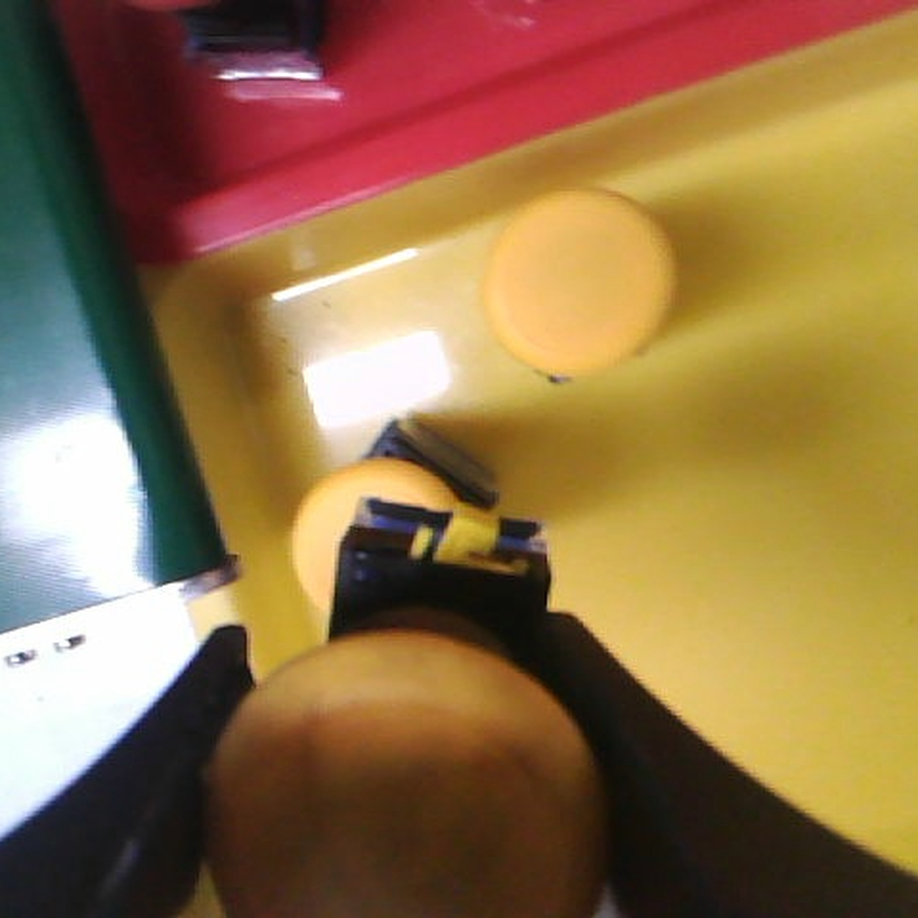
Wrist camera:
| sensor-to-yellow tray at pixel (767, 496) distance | 25.7 centimetres |
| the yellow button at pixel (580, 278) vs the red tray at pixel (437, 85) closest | the yellow button |
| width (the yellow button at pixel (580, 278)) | 3.7 centimetres |
